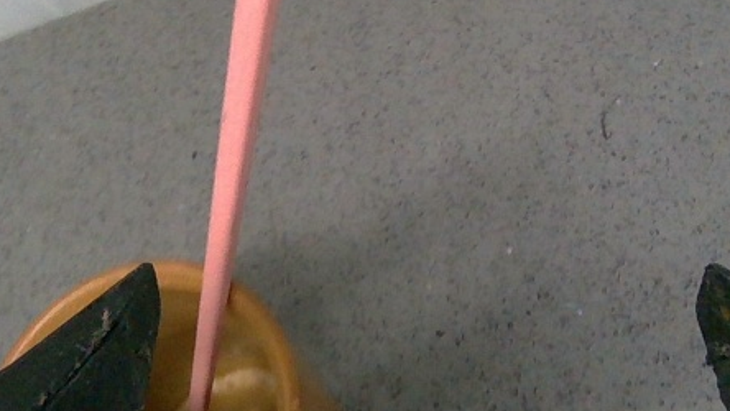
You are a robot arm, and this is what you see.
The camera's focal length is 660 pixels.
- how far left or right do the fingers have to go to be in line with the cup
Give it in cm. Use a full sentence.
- The TCP must translate sideways to align with the cup, by 2.6 centimeters to the left.
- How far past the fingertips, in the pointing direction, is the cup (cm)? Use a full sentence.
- Depth-wise, along the approach, the cup lies in front of the fingers by 2.9 centimeters.
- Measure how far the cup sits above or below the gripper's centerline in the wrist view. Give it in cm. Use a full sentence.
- In the gripper's frame, the cup sits relative to its pointing line, up or down, at 6.9 centimeters down.
